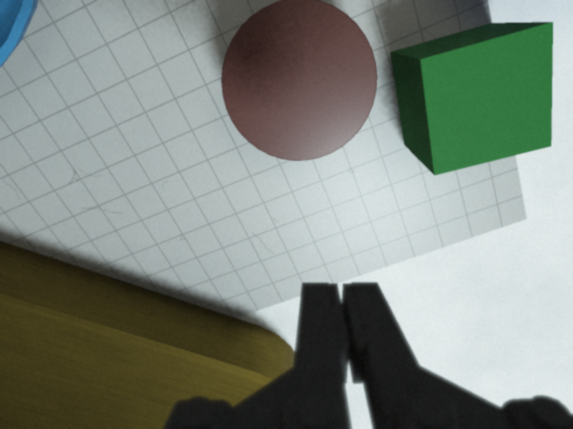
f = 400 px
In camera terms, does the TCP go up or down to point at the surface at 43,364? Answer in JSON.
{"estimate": "down"}
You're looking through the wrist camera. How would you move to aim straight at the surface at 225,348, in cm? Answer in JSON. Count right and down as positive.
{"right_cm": -4.4, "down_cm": 10.1}
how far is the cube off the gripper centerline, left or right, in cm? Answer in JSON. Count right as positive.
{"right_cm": 5.5}
